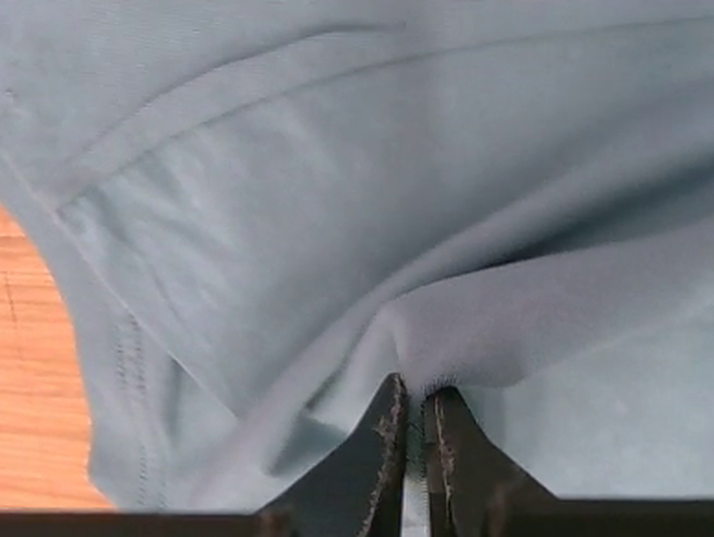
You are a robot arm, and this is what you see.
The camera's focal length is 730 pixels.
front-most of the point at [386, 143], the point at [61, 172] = the point at [386, 143]
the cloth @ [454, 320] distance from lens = 6.5 inches
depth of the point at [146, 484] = 10.0 inches
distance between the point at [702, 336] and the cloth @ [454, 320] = 2.5 inches
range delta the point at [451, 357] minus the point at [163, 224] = -1.8 inches
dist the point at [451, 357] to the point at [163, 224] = 3.7 inches
